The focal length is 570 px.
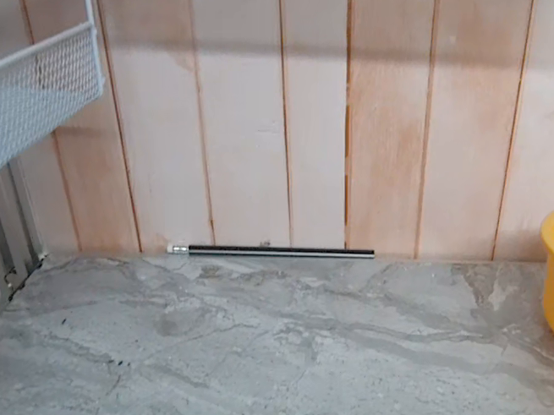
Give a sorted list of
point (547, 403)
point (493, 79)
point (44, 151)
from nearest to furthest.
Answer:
point (547, 403) < point (493, 79) < point (44, 151)

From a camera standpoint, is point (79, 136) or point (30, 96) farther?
point (79, 136)

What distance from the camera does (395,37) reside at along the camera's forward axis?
428mm

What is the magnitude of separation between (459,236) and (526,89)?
12.6 centimetres

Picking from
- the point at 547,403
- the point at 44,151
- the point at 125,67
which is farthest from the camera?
the point at 44,151

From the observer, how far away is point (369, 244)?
48.7cm

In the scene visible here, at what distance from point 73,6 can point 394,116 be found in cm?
24.7

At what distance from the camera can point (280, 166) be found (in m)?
0.478

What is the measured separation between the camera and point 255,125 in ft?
1.539

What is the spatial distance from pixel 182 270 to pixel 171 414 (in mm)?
147

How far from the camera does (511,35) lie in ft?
1.362

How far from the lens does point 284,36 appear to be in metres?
0.440

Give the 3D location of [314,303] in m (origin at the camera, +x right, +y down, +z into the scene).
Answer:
(0.030, 0.068, 0.420)

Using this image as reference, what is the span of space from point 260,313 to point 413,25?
22.8 cm

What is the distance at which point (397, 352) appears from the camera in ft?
1.206

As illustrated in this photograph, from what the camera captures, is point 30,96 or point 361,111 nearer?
point 30,96

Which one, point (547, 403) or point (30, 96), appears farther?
point (30, 96)

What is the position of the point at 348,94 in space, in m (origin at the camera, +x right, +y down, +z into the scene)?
(0.059, -0.081, 0.448)

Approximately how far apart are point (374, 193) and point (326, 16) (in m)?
0.135

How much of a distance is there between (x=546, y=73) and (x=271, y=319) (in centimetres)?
27.2

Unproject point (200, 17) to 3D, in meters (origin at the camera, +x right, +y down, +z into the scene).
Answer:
(-0.051, -0.129, 0.444)

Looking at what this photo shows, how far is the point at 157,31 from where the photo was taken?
45.4 cm

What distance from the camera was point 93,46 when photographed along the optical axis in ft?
1.301
